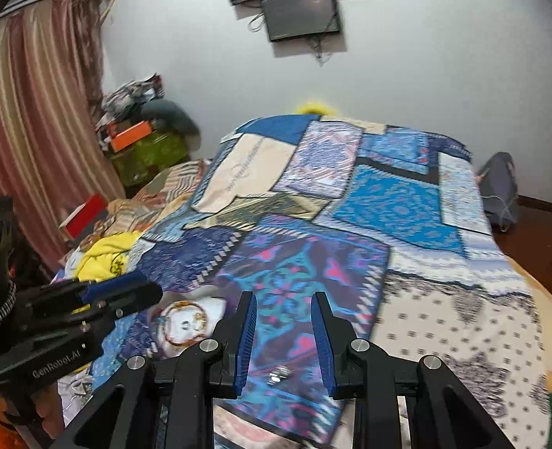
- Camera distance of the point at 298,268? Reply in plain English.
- Approximately 11.1 in.
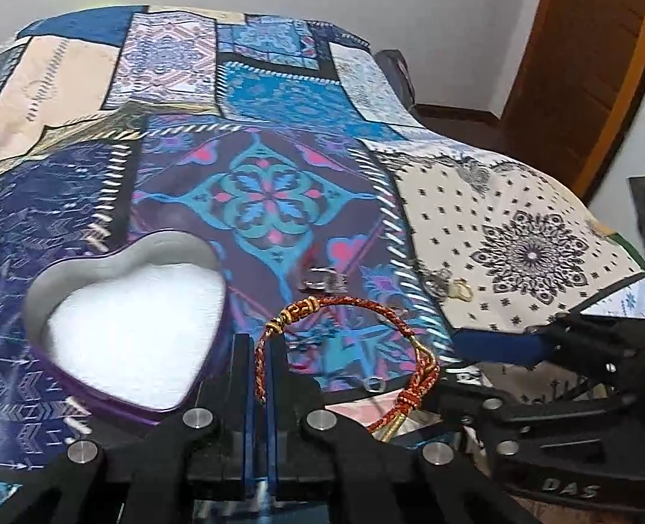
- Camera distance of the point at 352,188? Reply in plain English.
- Approximately 10.9 in.
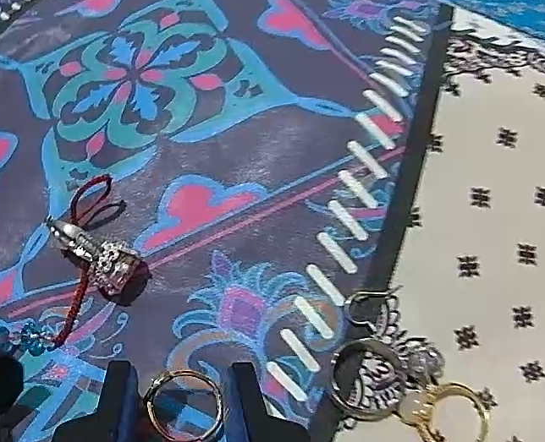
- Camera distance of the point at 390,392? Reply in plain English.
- Approximately 5.1 in.
